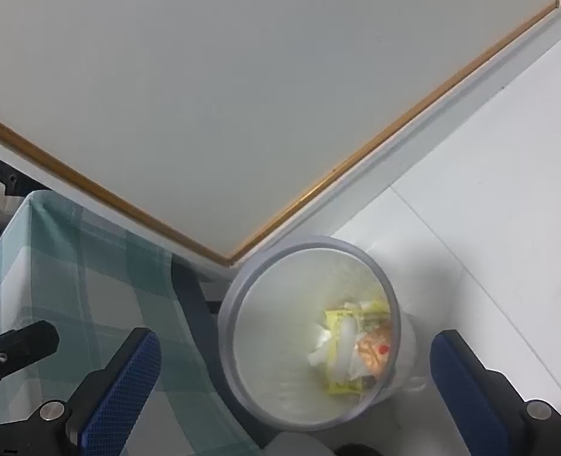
What's the spatial distance between the point at (548, 336) and the point at (480, 318) in cm? Digits only.
11.1
The round grey waste bin at (237, 295) is how far from the point at (470, 218) in cm? Digits only. Write 'null' for anything that's not in the picture.
37.6
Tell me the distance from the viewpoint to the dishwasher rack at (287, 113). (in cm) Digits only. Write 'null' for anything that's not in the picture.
null
Estimate the camera's range to the teal checked cloth at (62, 271). (in cm) Digits only. Write 'null' for anything that's not in the picture.
33.3
So which is further, the point at (307, 3) or the point at (548, 262)?
point at (548, 262)
